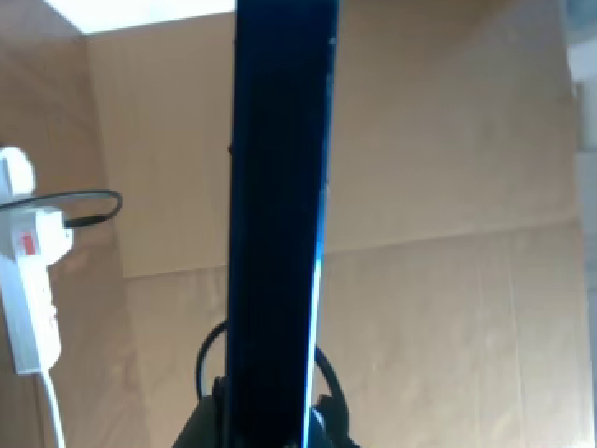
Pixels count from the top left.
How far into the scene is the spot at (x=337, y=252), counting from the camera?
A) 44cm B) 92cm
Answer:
B
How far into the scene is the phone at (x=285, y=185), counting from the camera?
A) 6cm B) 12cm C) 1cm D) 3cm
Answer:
A
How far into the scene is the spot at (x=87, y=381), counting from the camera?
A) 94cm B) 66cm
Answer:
B
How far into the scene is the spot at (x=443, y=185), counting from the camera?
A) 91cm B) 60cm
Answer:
A
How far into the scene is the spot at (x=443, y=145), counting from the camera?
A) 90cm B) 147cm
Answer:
A
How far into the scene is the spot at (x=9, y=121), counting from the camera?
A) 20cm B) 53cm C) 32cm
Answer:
B
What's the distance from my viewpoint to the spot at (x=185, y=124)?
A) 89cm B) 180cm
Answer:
A
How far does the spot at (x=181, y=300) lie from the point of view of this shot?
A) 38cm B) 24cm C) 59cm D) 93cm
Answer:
D
